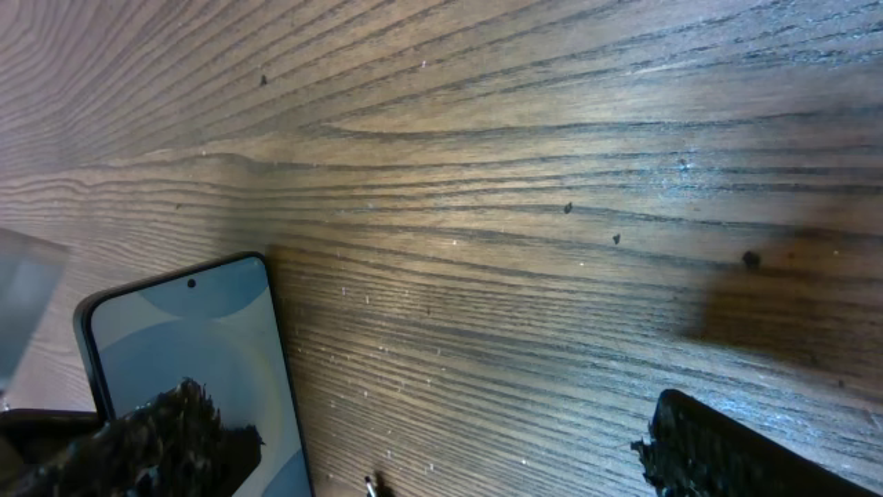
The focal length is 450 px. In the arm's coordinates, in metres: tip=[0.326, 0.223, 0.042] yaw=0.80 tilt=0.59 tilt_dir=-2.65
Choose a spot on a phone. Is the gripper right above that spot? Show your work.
Phone: pixel (182, 325)
Where the gripper would land: (529, 325)
Error right in the picture ≈ -0.122 m
Error up in the picture ≈ -0.015 m
Picture right, in the arm's axes = (cos(yaw), sin(yaw)) = (cos(0.80), sin(0.80)) = (0.697, 0.717)
Picture up, in the arm's axes = (-sin(yaw), cos(yaw)) = (-0.717, 0.697)
Move = error right · picture right + error up · picture up = -0.122 · (0.697, 0.717) + (-0.015) · (-0.717, 0.697) = (-0.074, -0.098) m
New position = tip + move = (0.326, 0.223) + (-0.074, -0.098) = (0.252, 0.125) m
Length of the move = √((-0.074)² + (-0.098)²) = 0.123 m
Lined up (within 0.02 m)? 0.123 ≥ 0.02, so no
